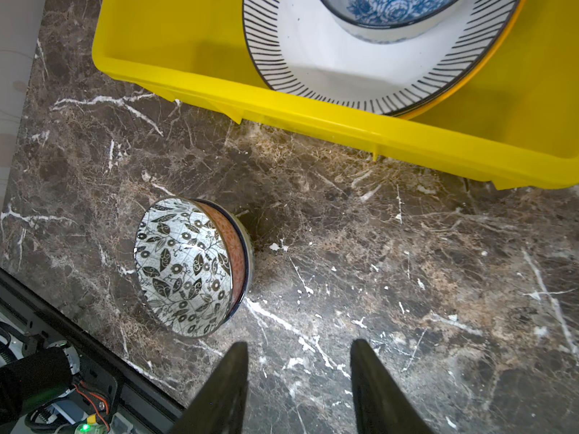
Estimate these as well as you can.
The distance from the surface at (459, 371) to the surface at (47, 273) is fifty-six centimetres.
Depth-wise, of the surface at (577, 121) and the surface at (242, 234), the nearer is the surface at (577, 121).
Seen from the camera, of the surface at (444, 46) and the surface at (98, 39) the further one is the surface at (98, 39).
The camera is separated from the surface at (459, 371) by twenty-one centimetres.
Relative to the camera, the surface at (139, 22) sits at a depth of twenty-four centimetres.
